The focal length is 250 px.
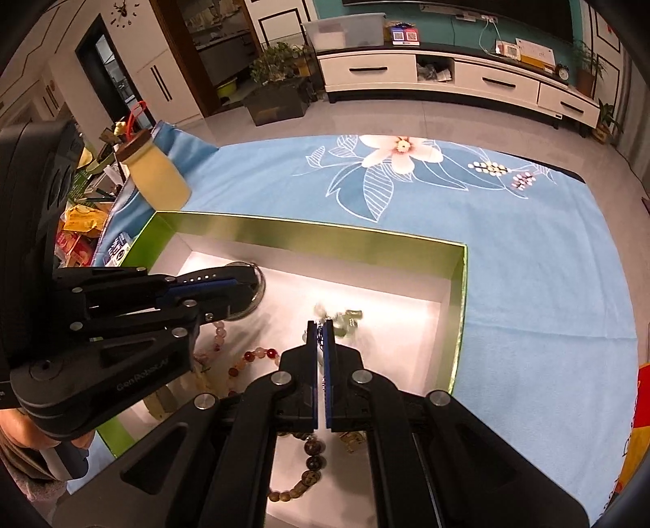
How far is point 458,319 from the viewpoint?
3.99 inches

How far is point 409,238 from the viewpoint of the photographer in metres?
0.128

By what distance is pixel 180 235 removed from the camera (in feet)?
0.791

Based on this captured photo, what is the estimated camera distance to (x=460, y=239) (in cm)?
20.0

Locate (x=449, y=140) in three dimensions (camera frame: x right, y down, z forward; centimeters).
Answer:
(62.8, -60.6, 100.2)

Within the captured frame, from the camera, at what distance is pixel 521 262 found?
17.2 centimetres

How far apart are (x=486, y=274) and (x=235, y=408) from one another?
0.662 ft

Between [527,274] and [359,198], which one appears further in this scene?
[359,198]

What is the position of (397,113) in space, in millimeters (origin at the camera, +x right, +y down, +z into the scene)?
(442, -881, 1222)

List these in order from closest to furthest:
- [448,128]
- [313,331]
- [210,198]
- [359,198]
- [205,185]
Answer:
1. [313,331]
2. [359,198]
3. [210,198]
4. [205,185]
5. [448,128]

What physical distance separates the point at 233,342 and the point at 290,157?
25.4 cm

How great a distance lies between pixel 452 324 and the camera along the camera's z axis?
0.112 meters

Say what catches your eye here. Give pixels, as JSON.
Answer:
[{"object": "brown wooden-bead bracelet", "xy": [313, 463]}]

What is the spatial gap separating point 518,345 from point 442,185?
0.181 metres

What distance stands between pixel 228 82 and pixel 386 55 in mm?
2183

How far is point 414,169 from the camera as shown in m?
0.265

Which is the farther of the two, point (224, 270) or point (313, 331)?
point (224, 270)

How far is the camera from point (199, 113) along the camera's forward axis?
203.3 cm
